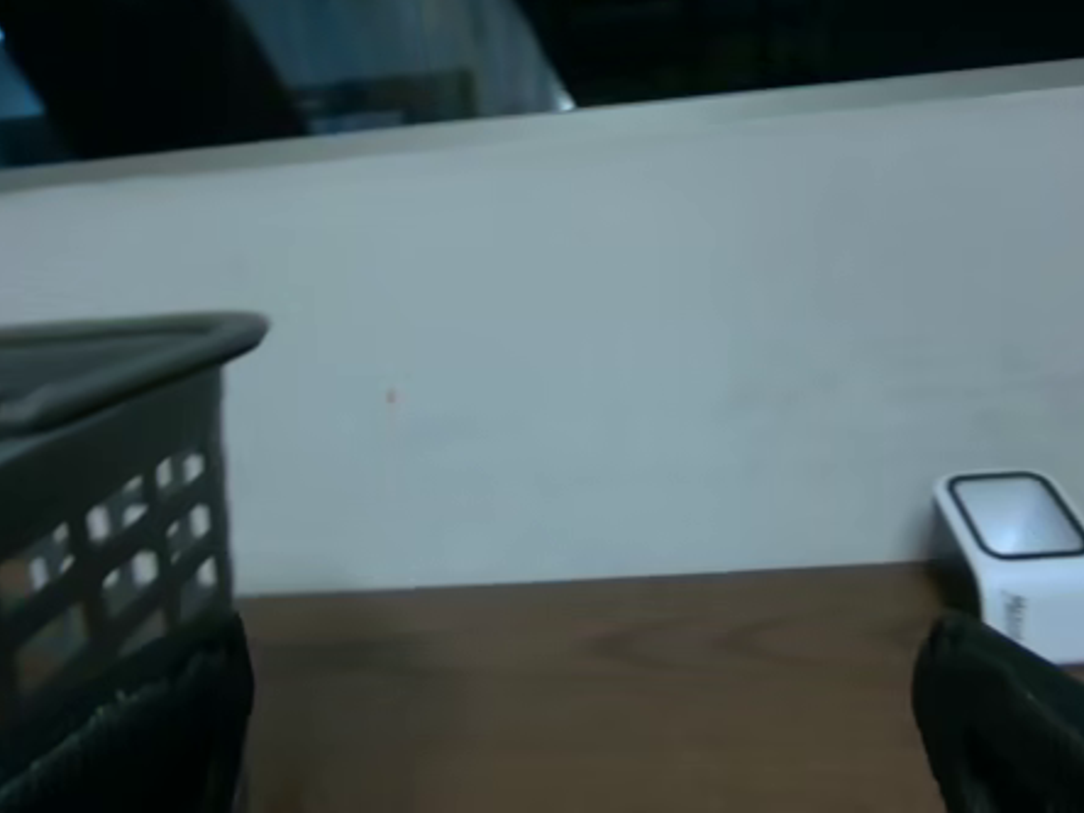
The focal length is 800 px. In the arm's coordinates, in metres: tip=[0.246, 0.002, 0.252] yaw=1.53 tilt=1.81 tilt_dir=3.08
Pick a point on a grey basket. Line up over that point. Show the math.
Grey basket: at (10, 521)
Spot straight below the gripper: below the picture
Error right in the picture: about -0.141 m
Error up in the picture: about 0.098 m
Picture right, in the arm's axes = (cos(yaw), sin(yaw)) = (cos(1.53), sin(1.53)) = (0.041, 0.999)
Picture up, in the arm's axes = (-sin(yaw), cos(yaw)) = (-0.999, 0.041)
Move = error right * picture right + error up * picture up = -0.141 * (0.041, 0.999) + 0.098 * (-0.999, 0.041) = (-0.104, -0.137) m
New position = tip + move = (0.246, 0.002) + (-0.104, -0.137) = (0.142, -0.135) m
Distance to move = sqrt((-0.104)^2 + (-0.137)^2) = 0.172 m
Lined up before moving (within 0.02 m)? 0.172 >= 0.02, so no
